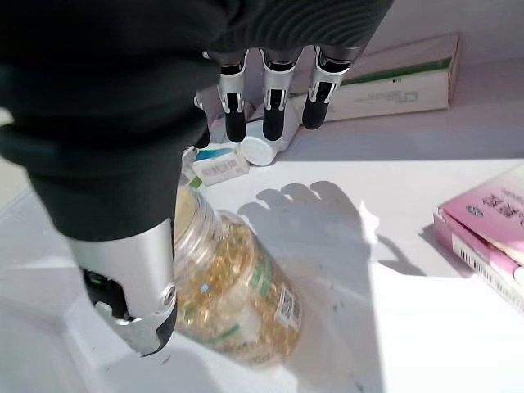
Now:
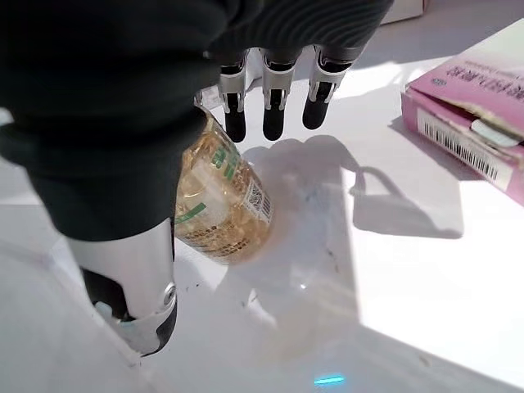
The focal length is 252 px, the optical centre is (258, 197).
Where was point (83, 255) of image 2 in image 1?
on the gripper
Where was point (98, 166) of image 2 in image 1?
on the gripper
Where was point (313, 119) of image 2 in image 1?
on the gripper
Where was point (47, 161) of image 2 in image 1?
on the gripper
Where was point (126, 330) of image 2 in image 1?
on the gripper
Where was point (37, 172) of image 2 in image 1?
on the gripper
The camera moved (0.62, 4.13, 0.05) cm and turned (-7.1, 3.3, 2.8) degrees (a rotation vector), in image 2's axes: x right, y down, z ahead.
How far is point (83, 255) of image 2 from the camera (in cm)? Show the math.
Same point in image 1: it moves with the camera, so can't triangulate
Estimated depth ≈ 6.2 cm
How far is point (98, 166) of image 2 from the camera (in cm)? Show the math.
Same point in image 1: it moves with the camera, so can't triangulate
Estimated depth ≈ 4.9 cm
